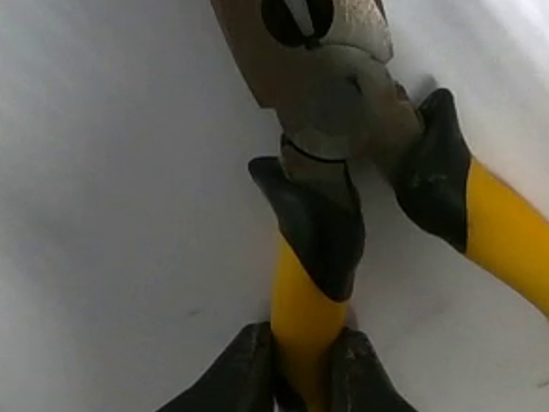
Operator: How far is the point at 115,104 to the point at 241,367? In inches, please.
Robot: 1.9 inches
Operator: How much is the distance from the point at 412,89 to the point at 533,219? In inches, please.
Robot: 1.2 inches
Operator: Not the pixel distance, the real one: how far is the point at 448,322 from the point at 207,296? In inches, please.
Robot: 1.9 inches
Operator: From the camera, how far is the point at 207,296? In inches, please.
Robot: 5.7 inches
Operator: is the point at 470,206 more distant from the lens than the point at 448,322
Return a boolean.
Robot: false
